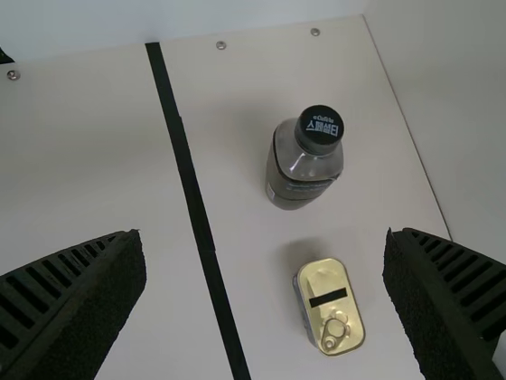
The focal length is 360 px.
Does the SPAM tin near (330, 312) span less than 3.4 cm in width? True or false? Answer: false
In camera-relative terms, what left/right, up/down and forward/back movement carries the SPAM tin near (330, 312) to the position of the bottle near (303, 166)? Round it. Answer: left by 3 cm, up by 15 cm and back by 6 cm
